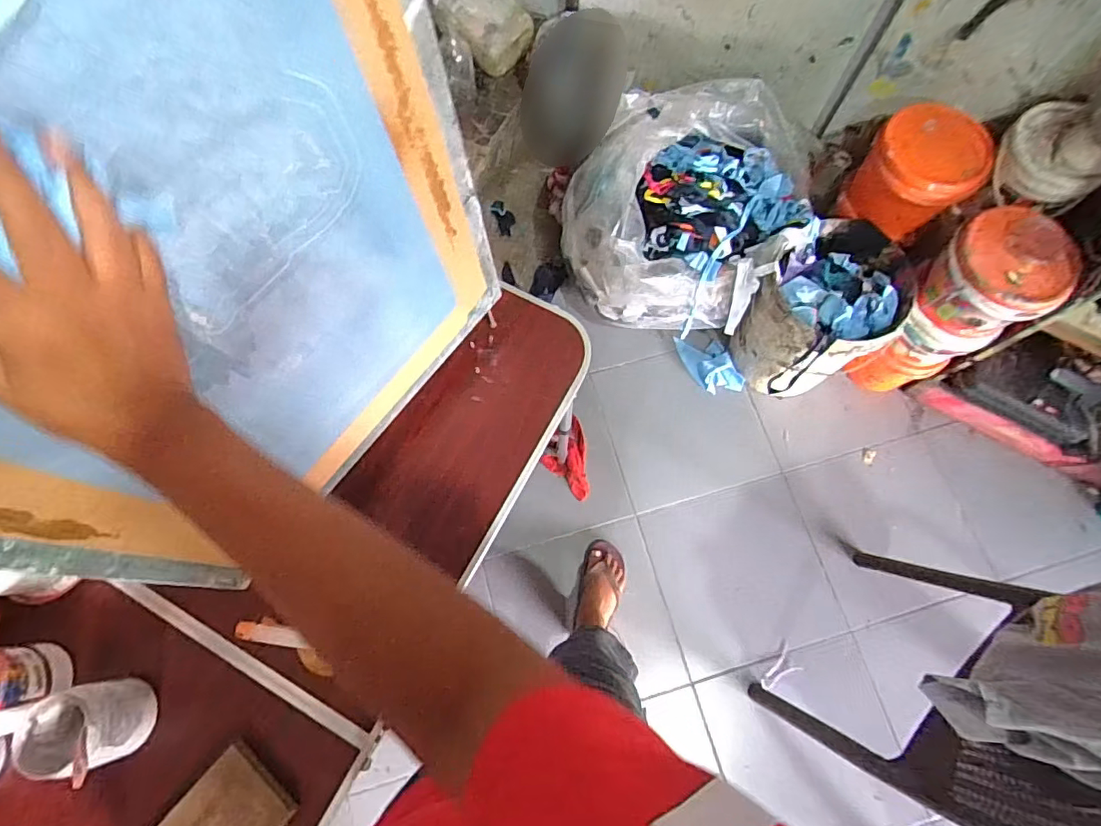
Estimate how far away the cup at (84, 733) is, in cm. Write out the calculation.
Edges: (16, 772), (151, 686)
Real span ≈ 17.4 cm
Apparent span = √((151 - 16)² + (772 - 686)²) = 160 px
Focal length ≈ 560 px
Depth = focal length · real span / apparent span = 560 · 17.4 / 160 = 60.9 cm
